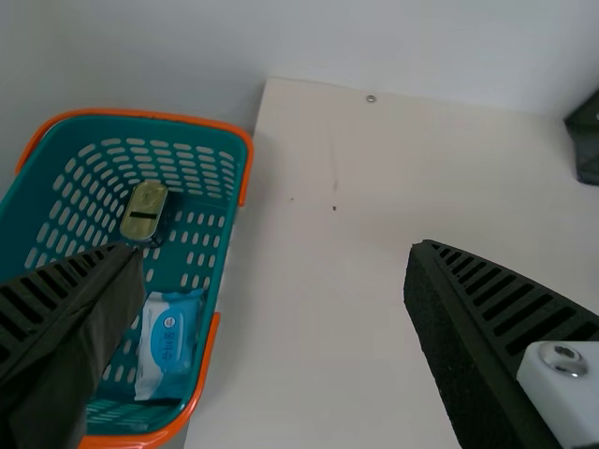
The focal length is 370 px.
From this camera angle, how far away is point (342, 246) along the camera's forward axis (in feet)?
1.53

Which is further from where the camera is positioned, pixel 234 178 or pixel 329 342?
pixel 234 178

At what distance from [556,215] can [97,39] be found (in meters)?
0.73

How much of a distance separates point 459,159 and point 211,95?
423 mm

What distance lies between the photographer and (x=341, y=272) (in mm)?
452

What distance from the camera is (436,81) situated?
0.56 m

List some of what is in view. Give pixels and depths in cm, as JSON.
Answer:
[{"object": "white-and-blue packet", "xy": [166, 347], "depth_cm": 48.2}]

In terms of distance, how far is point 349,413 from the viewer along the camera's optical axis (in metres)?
0.38

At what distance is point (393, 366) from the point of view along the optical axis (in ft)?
1.34

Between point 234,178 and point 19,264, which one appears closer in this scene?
point 19,264

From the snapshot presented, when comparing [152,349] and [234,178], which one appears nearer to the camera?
[152,349]

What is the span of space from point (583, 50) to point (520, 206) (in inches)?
8.59

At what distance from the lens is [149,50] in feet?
1.87

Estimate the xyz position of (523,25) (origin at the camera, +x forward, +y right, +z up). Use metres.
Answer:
(0.461, 0.286, 0.246)

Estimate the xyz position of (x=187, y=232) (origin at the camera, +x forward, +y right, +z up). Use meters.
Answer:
(0.616, -0.189, -0.023)

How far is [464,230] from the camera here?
485 millimetres

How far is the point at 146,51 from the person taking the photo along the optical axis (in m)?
0.57

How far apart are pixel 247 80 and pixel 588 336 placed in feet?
1.97
